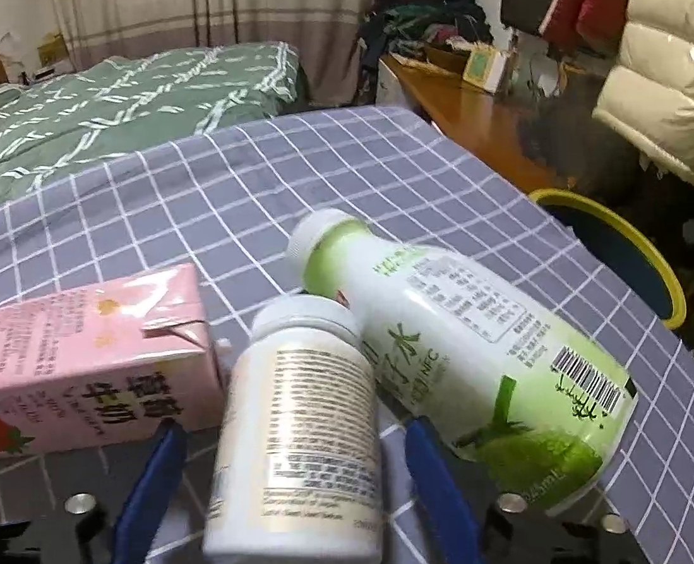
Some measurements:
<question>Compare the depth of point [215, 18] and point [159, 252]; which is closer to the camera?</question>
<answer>point [159, 252]</answer>
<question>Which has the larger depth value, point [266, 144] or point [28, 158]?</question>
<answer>point [28, 158]</answer>
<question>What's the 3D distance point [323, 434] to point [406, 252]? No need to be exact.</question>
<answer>~77 mm</answer>
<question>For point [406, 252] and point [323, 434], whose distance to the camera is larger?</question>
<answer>point [406, 252]</answer>
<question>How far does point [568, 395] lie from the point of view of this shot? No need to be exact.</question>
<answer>~92 mm</answer>
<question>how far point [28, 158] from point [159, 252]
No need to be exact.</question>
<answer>~896 mm</answer>
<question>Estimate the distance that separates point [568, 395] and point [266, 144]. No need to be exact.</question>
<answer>~252 mm</answer>
